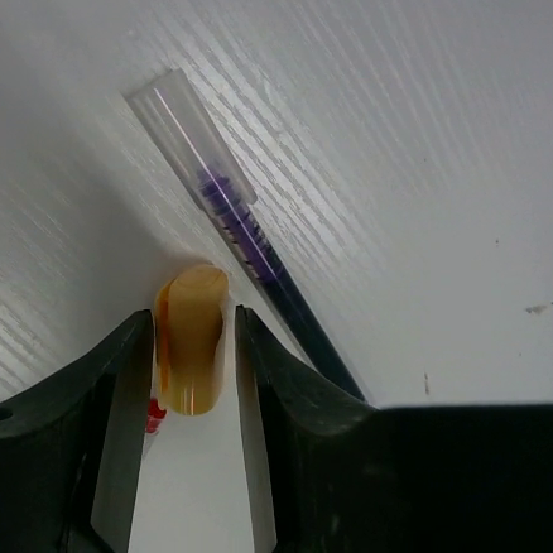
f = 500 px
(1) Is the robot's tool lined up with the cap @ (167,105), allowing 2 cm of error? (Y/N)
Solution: N.
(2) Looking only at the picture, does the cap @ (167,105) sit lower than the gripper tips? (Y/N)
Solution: N.
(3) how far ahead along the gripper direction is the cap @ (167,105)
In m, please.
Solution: Looks like 0.031 m.
